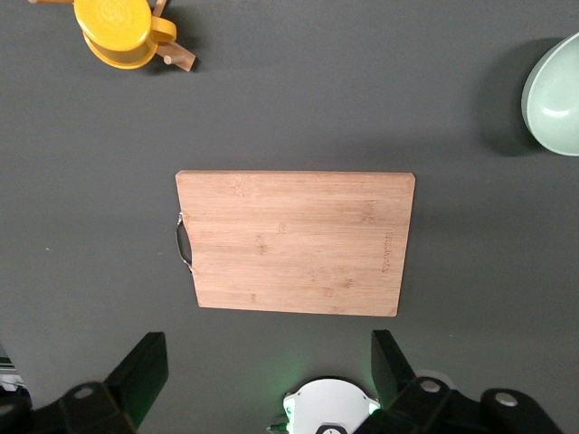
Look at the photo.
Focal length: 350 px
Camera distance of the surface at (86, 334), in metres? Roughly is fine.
0.67 m
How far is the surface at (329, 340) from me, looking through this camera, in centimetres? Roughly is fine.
61 cm
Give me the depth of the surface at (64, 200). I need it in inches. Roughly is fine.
21 in
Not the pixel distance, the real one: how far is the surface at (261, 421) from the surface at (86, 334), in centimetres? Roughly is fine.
39 cm
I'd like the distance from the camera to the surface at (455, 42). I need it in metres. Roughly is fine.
0.40 m
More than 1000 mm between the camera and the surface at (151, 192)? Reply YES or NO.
NO
